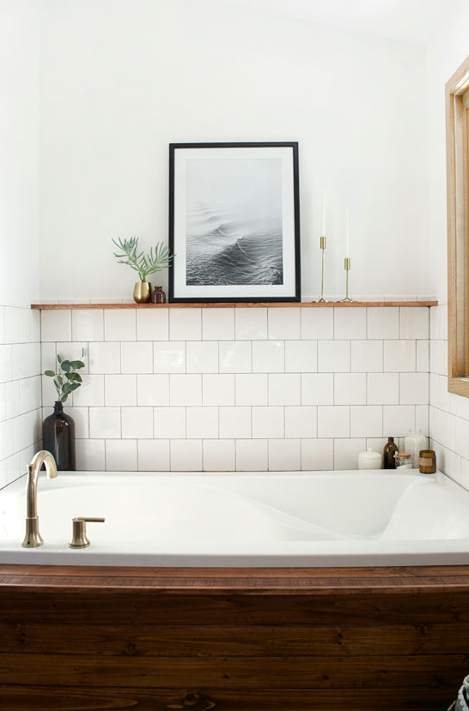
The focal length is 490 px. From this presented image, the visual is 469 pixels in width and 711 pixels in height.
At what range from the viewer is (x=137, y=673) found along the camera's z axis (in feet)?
4.37

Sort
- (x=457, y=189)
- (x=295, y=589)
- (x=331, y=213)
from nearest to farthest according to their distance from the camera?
(x=295, y=589), (x=457, y=189), (x=331, y=213)

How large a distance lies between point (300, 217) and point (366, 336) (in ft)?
2.11

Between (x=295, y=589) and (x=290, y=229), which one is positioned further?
(x=290, y=229)

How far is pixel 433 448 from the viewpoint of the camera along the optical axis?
2264 mm

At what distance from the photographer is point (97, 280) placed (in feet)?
7.68

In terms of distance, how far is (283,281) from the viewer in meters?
2.24

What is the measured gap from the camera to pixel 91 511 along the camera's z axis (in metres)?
2.06

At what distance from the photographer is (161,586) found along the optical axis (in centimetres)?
132

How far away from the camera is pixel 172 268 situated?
2260 mm

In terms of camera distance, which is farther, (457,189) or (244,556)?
(457,189)

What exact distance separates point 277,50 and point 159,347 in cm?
152

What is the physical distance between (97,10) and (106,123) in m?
0.53

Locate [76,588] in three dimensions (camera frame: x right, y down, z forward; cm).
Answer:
(-42, 62, 132)

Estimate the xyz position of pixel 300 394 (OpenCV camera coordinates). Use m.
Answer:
(0.31, 0.18, 2.33)

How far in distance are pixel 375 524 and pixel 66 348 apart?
162 centimetres

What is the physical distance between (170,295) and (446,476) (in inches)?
57.3

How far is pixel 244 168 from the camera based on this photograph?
2.26m

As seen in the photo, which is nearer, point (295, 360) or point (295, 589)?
point (295, 589)

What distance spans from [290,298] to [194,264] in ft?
1.55

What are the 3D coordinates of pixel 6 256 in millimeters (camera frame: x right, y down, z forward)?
(-956, -419, 2050)

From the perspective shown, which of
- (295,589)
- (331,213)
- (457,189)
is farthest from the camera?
(331,213)

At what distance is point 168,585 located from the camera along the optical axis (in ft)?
4.35
